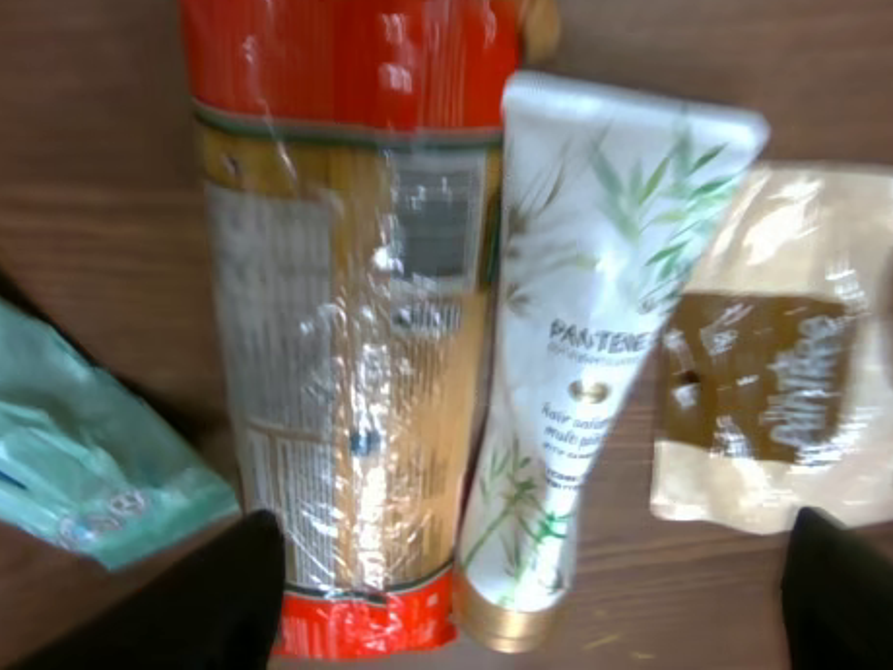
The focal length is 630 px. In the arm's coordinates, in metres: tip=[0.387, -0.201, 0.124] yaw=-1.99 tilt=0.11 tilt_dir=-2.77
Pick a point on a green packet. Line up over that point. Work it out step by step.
Green packet: pixel (30, 437)
Spot straight below the gripper: (485, 242)
Offset right in the picture ≈ -0.152 m
Offset up in the picture ≈ -0.062 m
Picture right, in the arm's axes = (cos(yaw), sin(yaw)) = (cos(-1.99), sin(-1.99)) = (-0.407, -0.913)
Picture up, in the arm's axes = (-sin(yaw), cos(yaw)) = (0.913, -0.407)
Move = offset right * picture right + offset up * picture up = -0.152 * (-0.407, -0.913) + (-0.062) * (0.913, -0.407) = (0.005, 0.164) m
New position = tip + move = (0.387, -0.201) + (0.005, 0.164) = (0.392, -0.037) m
Distance to move = sqrt(0.005^2 + 0.164^2) = 0.164 m
Lined up to begin with (within 0.02 m)? 0.164 >= 0.02, so no
